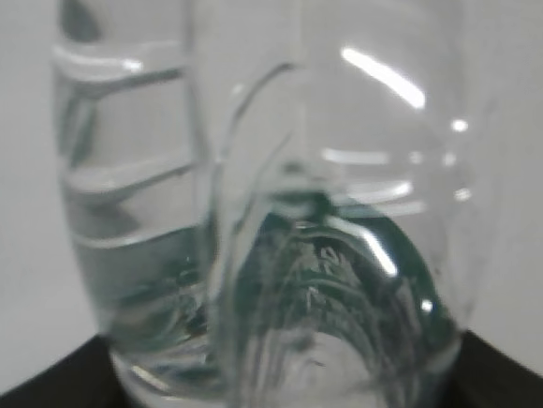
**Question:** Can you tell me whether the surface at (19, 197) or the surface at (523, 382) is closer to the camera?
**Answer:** The surface at (523, 382)

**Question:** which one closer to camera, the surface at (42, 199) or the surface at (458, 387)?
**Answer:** The surface at (458, 387)

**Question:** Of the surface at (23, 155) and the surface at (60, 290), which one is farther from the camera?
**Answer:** The surface at (60, 290)

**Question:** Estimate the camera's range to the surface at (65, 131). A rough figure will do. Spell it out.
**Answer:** Three hundred twelve millimetres

